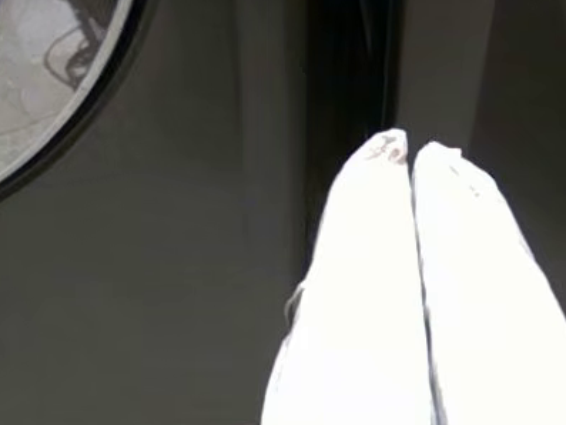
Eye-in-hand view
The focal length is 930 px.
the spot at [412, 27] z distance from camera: 0.507m
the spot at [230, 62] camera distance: 0.520m
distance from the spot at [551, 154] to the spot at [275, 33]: 0.183m
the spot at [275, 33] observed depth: 0.510m
